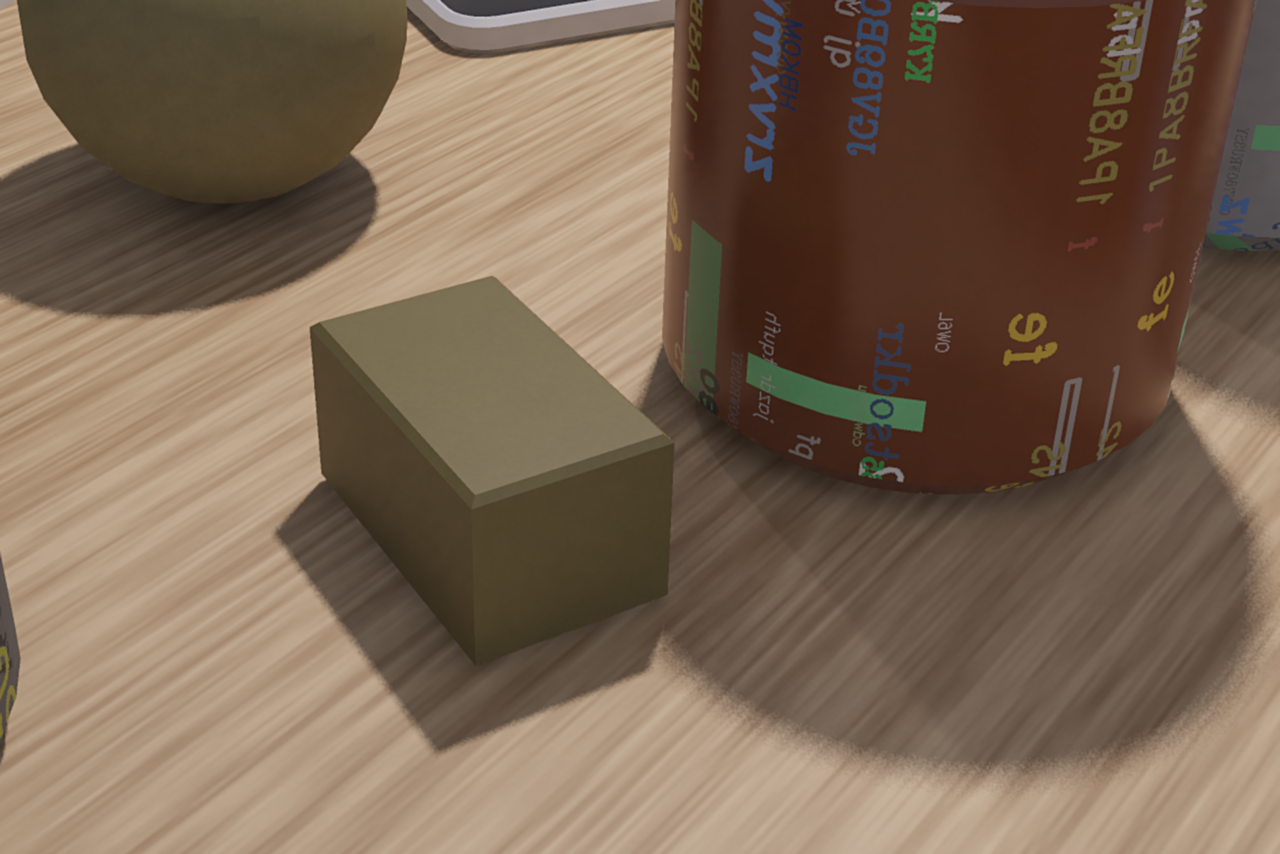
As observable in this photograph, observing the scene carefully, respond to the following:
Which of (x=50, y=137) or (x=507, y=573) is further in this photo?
(x=50, y=137)

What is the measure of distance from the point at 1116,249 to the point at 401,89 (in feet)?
0.60

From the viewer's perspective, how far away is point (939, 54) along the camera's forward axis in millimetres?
235

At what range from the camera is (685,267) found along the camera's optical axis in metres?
0.28

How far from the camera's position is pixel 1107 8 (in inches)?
9.15

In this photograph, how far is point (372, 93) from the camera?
1.077 ft

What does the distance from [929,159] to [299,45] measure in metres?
0.12

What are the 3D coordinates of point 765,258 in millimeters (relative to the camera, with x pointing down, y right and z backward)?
(-23, 17, -262)

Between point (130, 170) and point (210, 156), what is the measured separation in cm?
1.7

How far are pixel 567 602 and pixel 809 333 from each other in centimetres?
5.1

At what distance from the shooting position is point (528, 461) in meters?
0.24

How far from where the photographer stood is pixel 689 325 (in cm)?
28.3

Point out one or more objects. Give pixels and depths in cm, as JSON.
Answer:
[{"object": "block", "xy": [492, 465], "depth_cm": 23.5}]

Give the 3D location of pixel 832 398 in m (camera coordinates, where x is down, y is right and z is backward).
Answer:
(-0.004, 0.027, -0.267)

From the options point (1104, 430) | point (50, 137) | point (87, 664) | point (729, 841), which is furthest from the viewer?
point (50, 137)

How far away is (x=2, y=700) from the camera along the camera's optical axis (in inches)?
8.79

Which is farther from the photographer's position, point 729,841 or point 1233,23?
point 1233,23

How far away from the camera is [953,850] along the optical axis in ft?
0.72
